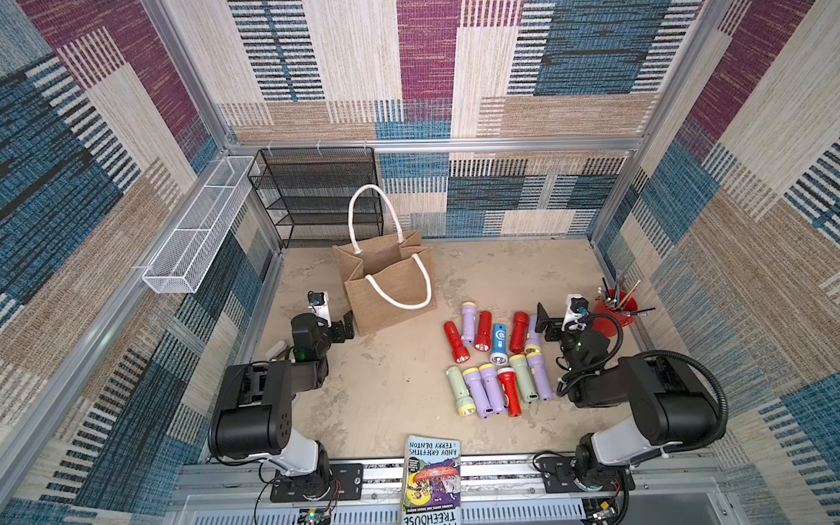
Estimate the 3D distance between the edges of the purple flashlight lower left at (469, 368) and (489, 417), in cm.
12.8
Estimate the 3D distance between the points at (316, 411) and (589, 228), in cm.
110.8
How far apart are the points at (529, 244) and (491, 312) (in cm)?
35.0
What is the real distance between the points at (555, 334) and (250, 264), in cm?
95.8
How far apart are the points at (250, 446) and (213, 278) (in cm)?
60.2
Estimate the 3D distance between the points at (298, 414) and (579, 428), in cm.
71.0
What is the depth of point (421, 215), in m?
1.19
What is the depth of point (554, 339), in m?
0.85
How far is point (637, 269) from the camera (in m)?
1.04
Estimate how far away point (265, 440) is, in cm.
44.7
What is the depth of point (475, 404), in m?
0.83
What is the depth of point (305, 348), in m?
0.74
